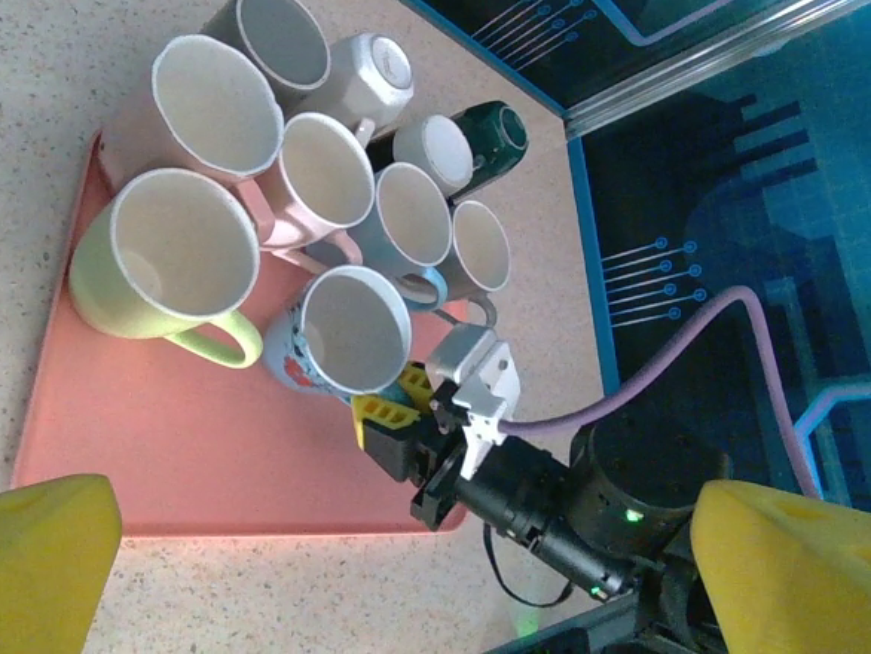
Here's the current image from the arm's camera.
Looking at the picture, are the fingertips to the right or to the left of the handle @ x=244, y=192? right
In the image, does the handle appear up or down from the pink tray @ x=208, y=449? up
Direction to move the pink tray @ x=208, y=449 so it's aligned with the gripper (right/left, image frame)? right
